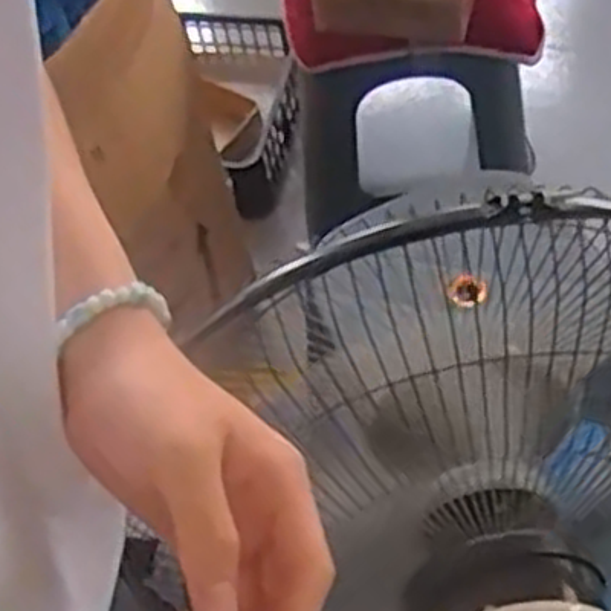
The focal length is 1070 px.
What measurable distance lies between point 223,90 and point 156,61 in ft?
2.698

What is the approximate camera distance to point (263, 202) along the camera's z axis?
2027 mm

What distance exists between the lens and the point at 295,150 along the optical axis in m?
2.016

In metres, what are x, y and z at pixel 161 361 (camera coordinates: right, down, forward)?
(-0.055, 0.021, 0.416)

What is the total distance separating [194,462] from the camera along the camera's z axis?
0.375 m

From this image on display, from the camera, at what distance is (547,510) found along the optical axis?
1.891 ft

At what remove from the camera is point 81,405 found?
0.409 meters

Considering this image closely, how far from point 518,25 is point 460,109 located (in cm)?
52.3

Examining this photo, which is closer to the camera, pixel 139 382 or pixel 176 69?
pixel 139 382

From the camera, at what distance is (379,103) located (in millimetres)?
2079

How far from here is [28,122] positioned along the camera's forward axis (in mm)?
375

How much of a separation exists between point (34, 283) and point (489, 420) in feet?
0.945

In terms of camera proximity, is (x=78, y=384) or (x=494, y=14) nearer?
(x=78, y=384)

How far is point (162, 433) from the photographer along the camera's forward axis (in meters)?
0.381

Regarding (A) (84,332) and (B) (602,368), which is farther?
(B) (602,368)

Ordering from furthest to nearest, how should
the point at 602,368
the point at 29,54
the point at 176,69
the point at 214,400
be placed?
the point at 176,69
the point at 602,368
the point at 214,400
the point at 29,54

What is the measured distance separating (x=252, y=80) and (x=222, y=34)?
0.115m

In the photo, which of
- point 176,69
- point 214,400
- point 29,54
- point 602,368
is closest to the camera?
point 29,54

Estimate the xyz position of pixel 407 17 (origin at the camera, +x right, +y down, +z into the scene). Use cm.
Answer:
(13.4, -38.0, 139.3)

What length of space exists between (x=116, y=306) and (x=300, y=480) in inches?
4.02

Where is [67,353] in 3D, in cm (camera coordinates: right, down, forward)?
(-9.2, 1.8, 42.4)

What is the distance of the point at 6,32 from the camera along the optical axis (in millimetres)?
356
